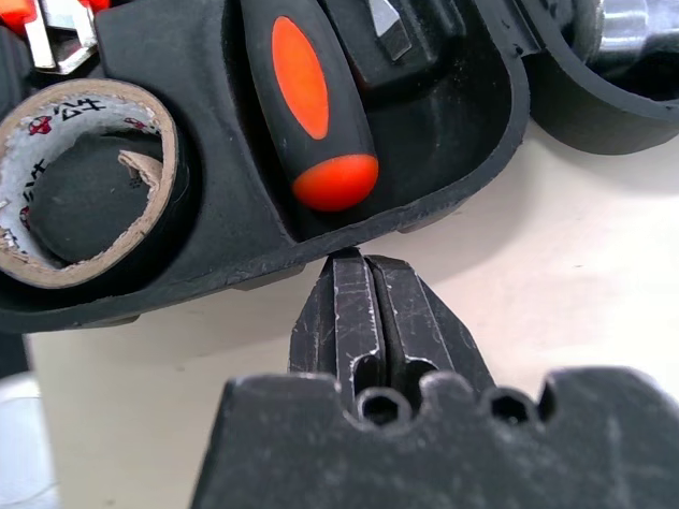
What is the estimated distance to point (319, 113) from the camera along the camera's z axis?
114 millimetres

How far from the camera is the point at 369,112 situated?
137 mm

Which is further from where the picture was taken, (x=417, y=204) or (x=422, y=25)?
(x=422, y=25)

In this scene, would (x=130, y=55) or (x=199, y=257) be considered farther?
(x=130, y=55)

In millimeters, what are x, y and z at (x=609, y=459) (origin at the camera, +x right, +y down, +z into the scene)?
(27, 20, 42)

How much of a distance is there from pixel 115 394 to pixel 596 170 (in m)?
0.156

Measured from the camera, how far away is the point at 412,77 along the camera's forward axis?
0.419ft

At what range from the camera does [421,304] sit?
7.5cm

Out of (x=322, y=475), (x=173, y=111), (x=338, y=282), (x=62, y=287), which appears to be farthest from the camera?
(x=173, y=111)

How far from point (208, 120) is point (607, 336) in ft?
0.413

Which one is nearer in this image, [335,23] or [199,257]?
[199,257]

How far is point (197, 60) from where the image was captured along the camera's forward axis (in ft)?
0.409

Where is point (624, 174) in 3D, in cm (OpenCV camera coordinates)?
(8.7, -2.4, 13.1)

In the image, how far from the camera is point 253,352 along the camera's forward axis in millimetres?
120

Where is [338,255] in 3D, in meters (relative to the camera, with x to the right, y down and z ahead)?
(0.000, 0.000, 0.093)

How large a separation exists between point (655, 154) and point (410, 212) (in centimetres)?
9.2

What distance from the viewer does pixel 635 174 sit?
0.131m

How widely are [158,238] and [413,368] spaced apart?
70 mm

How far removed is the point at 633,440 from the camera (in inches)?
1.74

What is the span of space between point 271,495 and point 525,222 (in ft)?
0.367

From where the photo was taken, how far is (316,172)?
4.44 inches

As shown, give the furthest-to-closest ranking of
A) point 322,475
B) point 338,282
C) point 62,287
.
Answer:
point 62,287
point 338,282
point 322,475

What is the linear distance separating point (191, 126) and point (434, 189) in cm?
7.2
